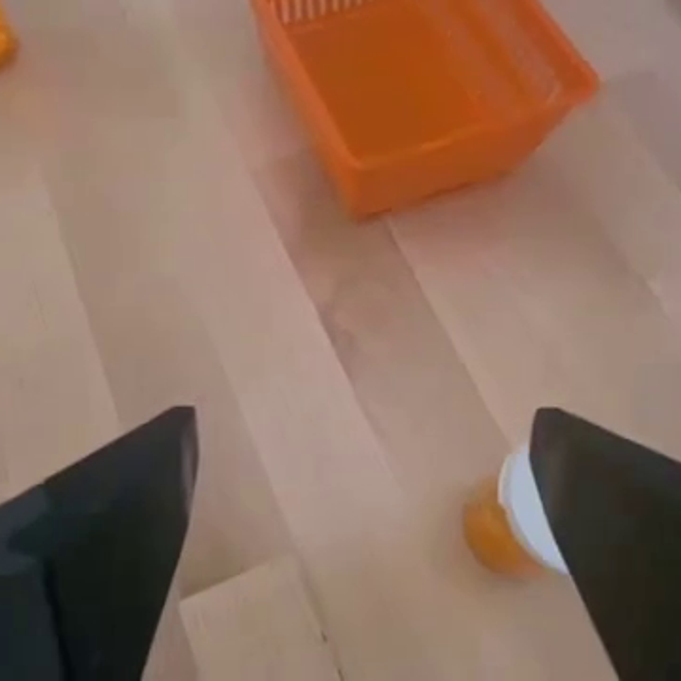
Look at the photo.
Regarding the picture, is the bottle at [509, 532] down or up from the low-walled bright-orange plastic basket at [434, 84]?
down

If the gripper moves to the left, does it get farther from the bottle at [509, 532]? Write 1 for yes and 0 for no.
1

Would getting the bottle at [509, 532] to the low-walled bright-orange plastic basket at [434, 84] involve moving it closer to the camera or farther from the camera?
farther

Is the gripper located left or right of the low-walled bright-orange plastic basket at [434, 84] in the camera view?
left

